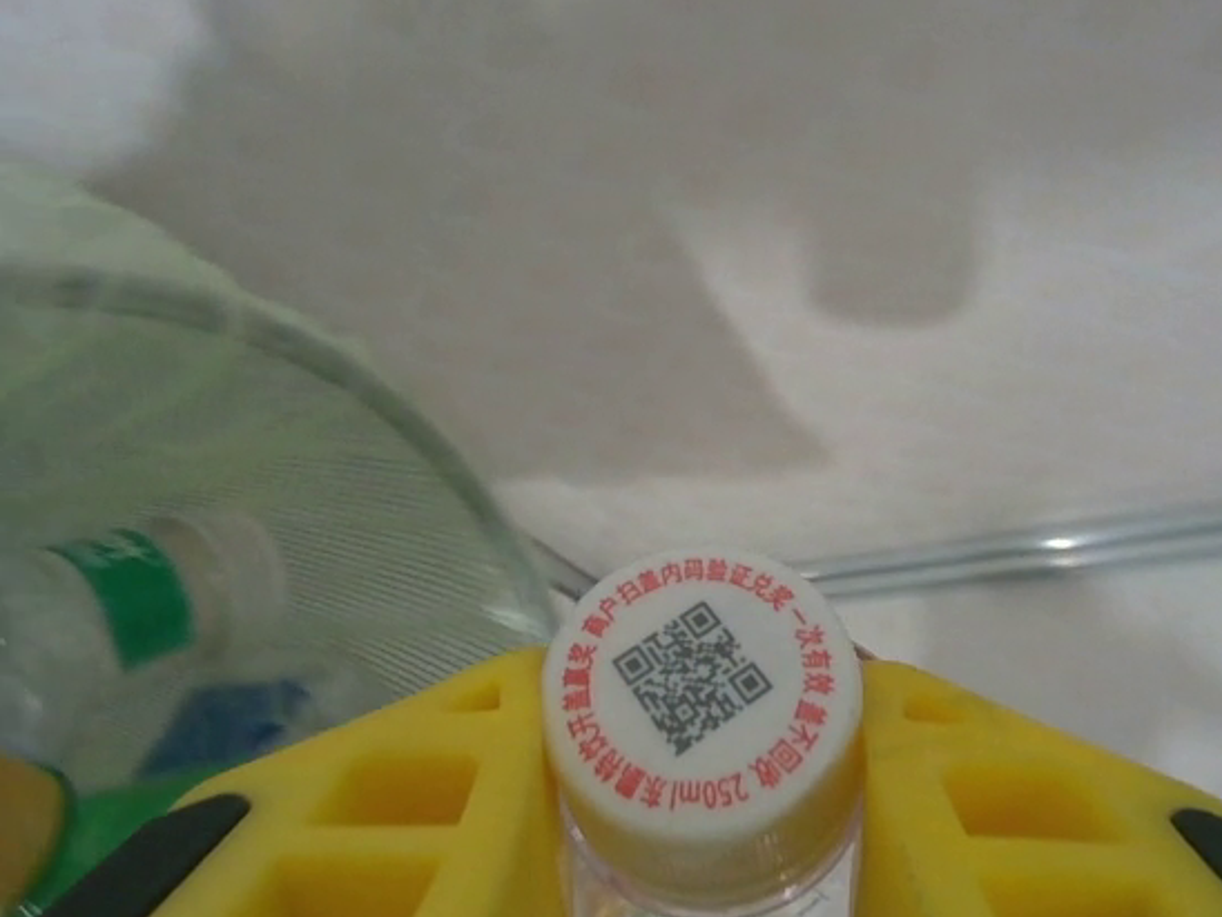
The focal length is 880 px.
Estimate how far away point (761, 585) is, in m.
0.08
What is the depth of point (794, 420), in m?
0.58
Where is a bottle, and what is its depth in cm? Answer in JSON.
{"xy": [699, 674], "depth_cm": 7.6}
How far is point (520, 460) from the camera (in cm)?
65.2
